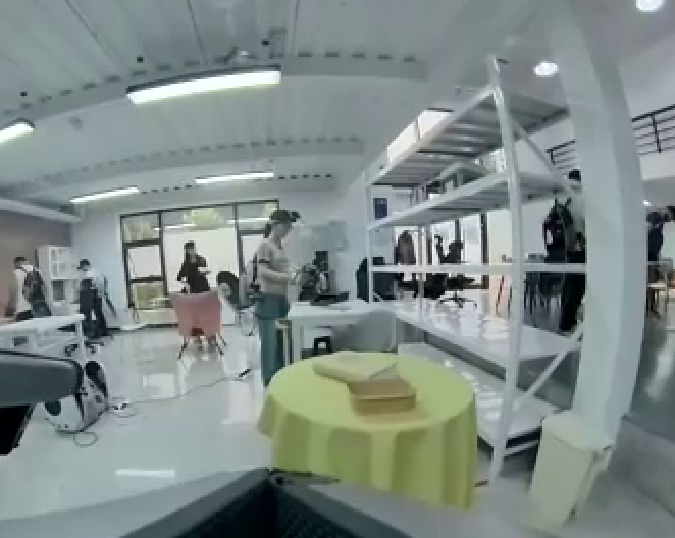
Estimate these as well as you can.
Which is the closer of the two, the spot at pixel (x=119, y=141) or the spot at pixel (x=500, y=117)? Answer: The spot at pixel (x=500, y=117)
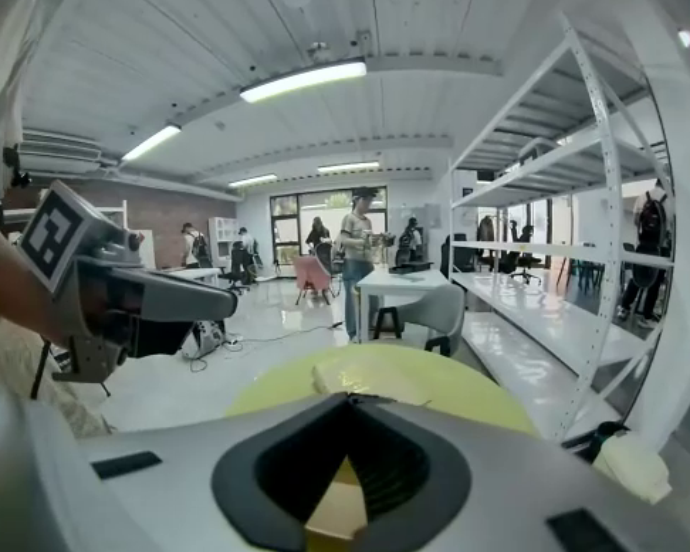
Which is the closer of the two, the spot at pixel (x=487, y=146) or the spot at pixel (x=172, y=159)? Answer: The spot at pixel (x=487, y=146)
